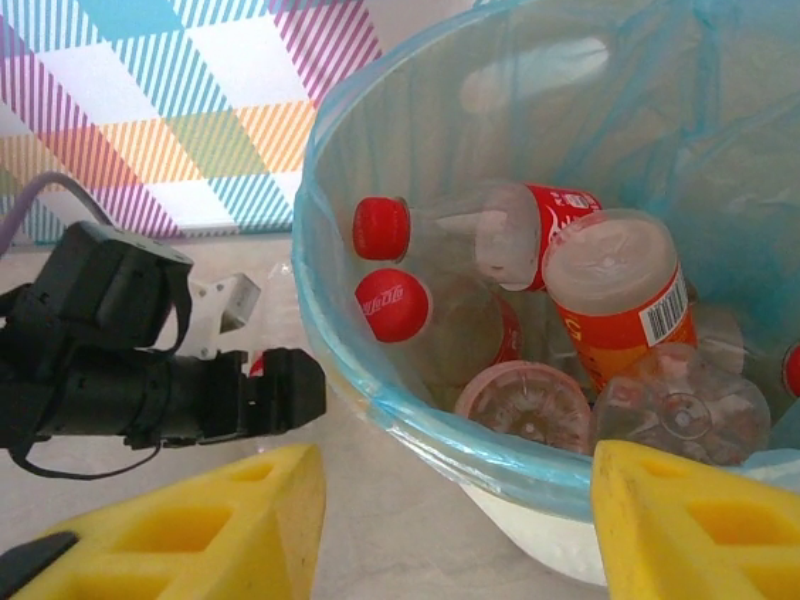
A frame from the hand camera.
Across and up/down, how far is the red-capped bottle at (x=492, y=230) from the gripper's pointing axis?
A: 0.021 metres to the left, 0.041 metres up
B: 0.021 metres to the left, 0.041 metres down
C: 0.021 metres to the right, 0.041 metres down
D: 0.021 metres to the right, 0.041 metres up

C

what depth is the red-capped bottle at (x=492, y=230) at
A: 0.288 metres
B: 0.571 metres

A

